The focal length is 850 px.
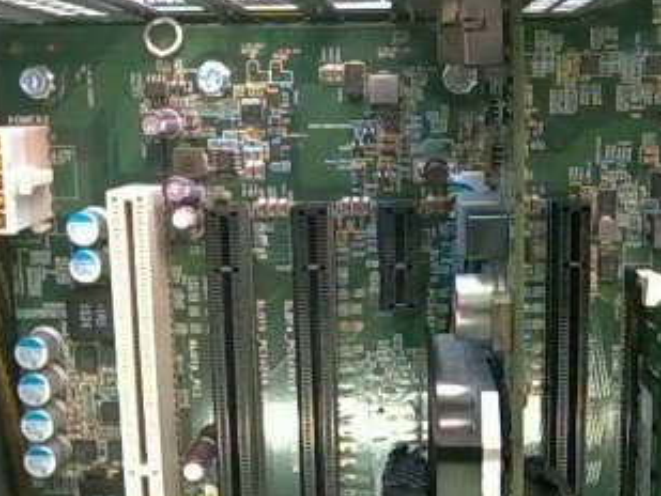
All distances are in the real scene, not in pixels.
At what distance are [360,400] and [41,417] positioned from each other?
77mm

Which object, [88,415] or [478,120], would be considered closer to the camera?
[478,120]

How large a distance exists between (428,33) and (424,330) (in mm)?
72

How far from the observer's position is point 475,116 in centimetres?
19.9

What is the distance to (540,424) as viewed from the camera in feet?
0.679

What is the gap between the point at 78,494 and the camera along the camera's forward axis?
22.3 centimetres

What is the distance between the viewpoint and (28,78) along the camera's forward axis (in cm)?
20.6

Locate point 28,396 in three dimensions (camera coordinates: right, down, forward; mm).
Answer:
(-72, 35, 212)

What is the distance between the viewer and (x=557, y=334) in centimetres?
20.3

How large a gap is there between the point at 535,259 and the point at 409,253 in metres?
0.031

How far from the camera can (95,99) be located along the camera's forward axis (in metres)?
0.206

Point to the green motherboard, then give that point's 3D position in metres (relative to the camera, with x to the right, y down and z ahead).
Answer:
(324, 129), at (-0.001, -0.029, 0.203)

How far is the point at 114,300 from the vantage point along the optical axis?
0.202m

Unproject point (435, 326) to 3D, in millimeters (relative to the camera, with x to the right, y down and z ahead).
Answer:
(26, 19, 208)

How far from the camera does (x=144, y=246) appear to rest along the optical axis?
0.653 ft
